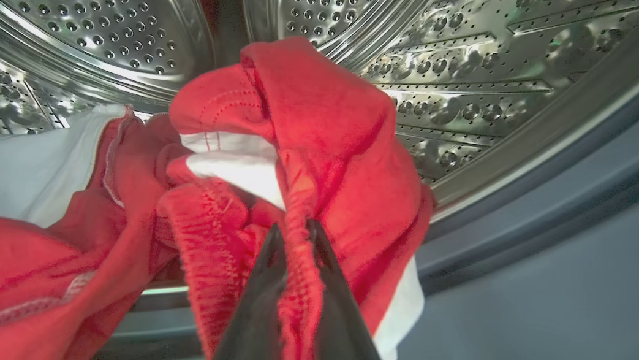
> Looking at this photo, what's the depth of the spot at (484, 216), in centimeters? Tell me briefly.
13.2 cm or so.
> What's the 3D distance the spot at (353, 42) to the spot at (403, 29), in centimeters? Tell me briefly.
Straight line: 5.4 cm.
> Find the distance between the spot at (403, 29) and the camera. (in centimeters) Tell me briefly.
About 31.8 cm from the camera.
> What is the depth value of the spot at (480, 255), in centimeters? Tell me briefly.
About 12.9 cm from the camera.
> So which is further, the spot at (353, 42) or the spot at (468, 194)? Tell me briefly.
It would be the spot at (353, 42).
